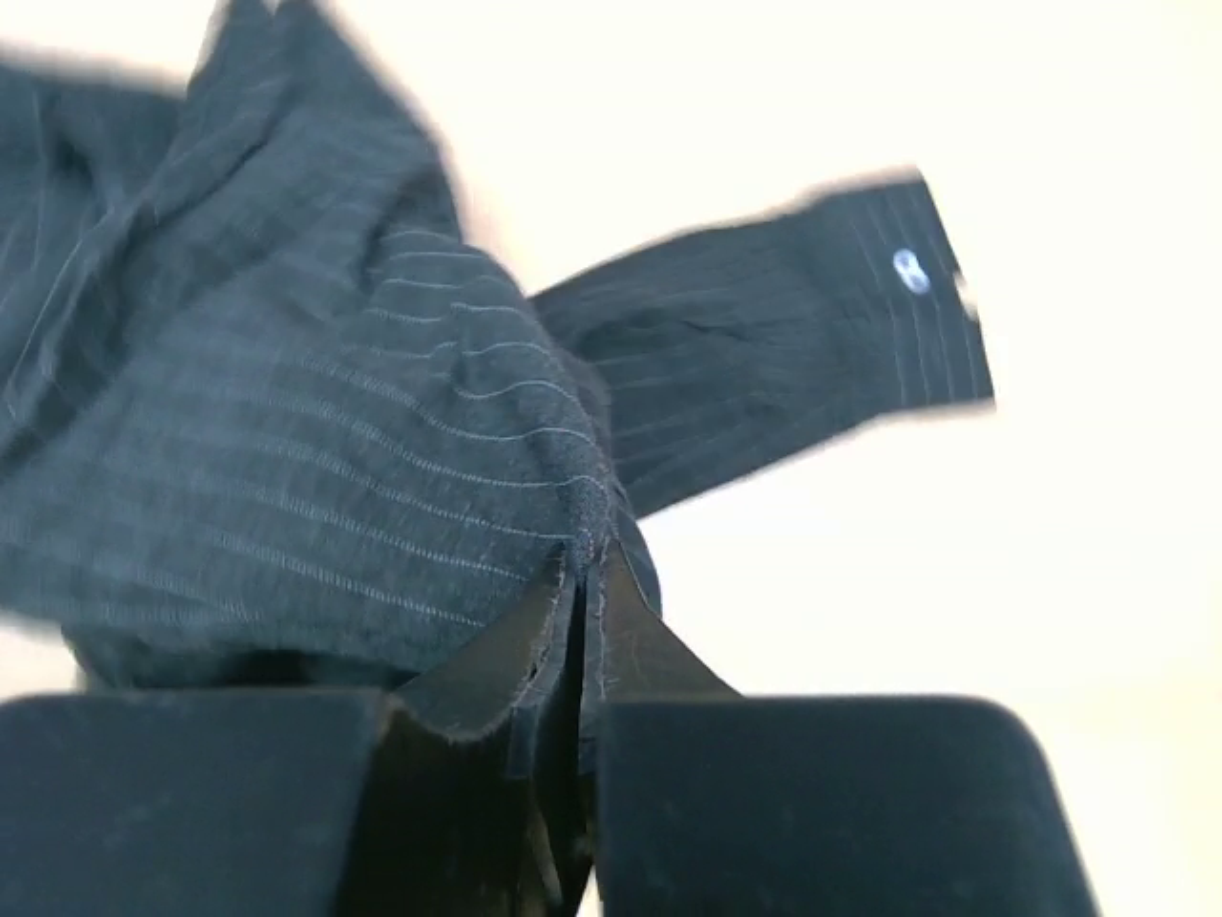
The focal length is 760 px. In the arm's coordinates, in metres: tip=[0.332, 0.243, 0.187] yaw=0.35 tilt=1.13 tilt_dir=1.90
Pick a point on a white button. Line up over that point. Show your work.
White button: pixel (905, 262)
Spot straight below the gripper: (592, 611)
Error right in the picture ≈ 0.141 m
Error up in the picture ≈ 0.151 m
Picture right, in the arm's axes = (cos(yaw), sin(yaw)) = (cos(0.35), sin(0.35)) = (0.939, 0.343)
Picture up, in the arm's axes = (-sin(yaw), cos(yaw)) = (-0.343, 0.939)
Move = error right × picture right + error up × picture up = 0.141 × (0.939, 0.343) + 0.151 × (-0.343, 0.939) = (0.081, 0.190) m
New position = tip + move = (0.332, 0.243) + (0.081, 0.190) = (0.413, 0.433) m
Length of the move = √(0.081² + 0.190²) = 0.207 m
Lined up already (within 0.02 m)? 0.207 ≥ 0.02, so no
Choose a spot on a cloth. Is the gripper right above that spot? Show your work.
Cloth: pixel (302, 438)
Spot straight below the gripper: (592, 611)
Error right in the picture ≈ -0.091 m
Error up in the picture ≈ 0.050 m
Picture right, in the arm's axes = (cos(yaw), sin(yaw)) = (cos(0.35), sin(0.35)) = (0.939, 0.343)
Picture up, in the arm's axes = (-sin(yaw), cos(yaw)) = (-0.343, 0.939)
Move = error right × picture right + error up × picture up = -0.091 × (0.939, 0.343) + 0.050 × (-0.343, 0.939) = (-0.103, 0.016) m
New position = tip + move = (0.332, 0.243) + (-0.103, 0.016) = (0.229, 0.259) m
Length of the move = √((-0.103)² + 0.016²) = 0.104 m
Lined up (within 0.02 m)? 0.104 ≥ 0.02, so no
